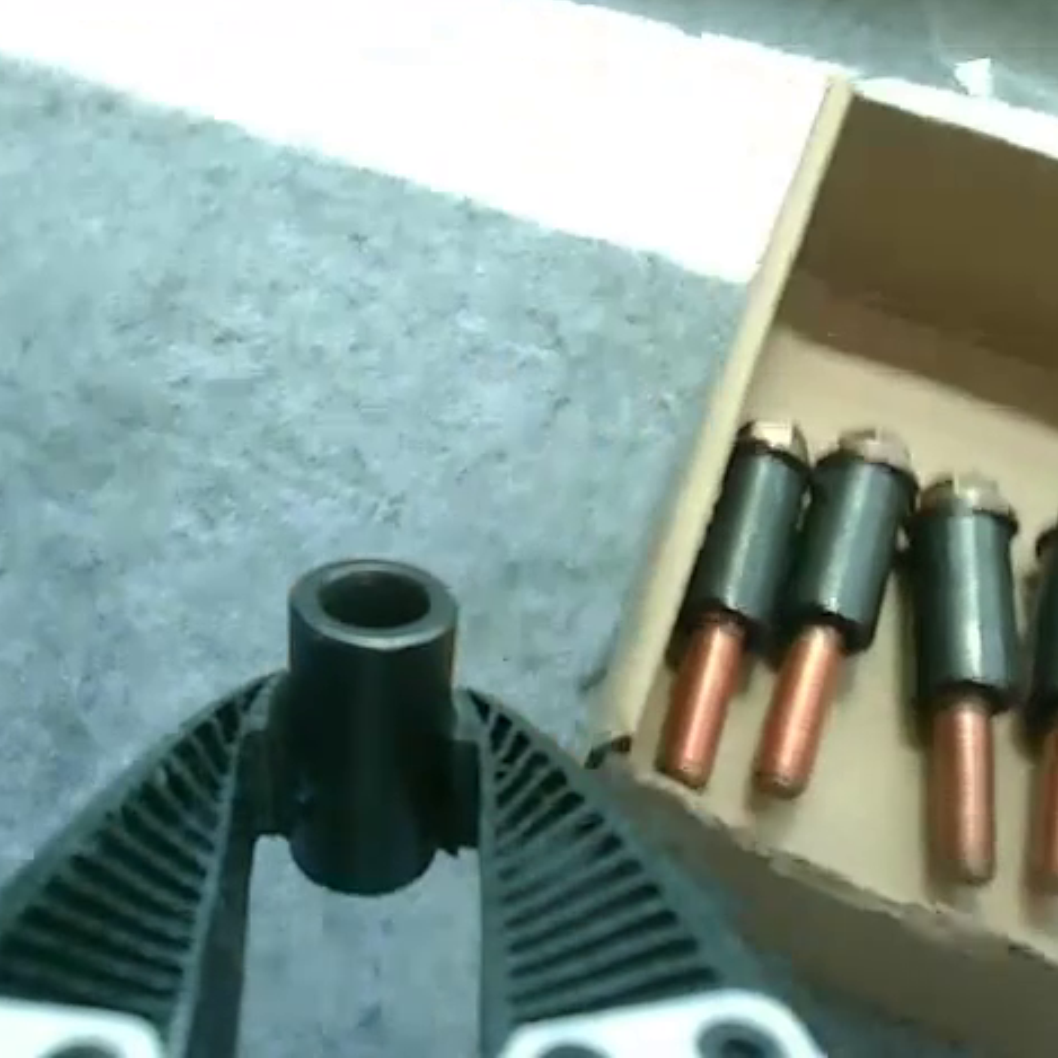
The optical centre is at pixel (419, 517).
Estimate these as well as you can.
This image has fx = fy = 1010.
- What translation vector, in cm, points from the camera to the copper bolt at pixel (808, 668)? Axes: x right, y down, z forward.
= (7.1, 2.8, 18.7)
